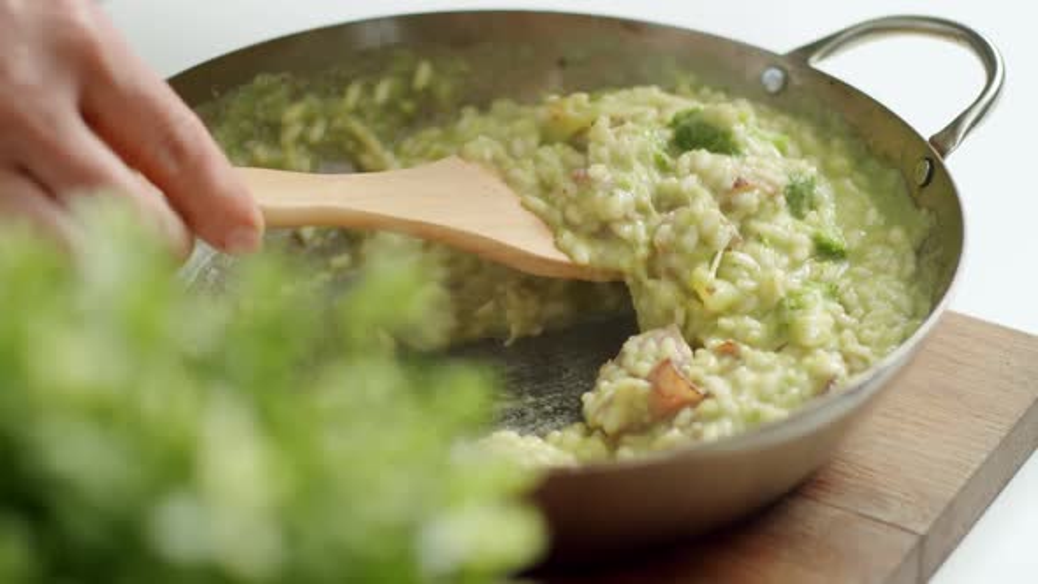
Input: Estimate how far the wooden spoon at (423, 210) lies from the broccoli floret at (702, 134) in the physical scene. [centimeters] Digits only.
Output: 10.5
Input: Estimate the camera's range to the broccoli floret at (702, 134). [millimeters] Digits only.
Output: 853
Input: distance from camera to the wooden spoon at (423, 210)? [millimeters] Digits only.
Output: 848
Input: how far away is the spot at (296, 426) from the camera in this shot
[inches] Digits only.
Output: 19.9
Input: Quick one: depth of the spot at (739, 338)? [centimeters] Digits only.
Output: 79.3
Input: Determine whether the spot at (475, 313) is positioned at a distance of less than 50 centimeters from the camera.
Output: no
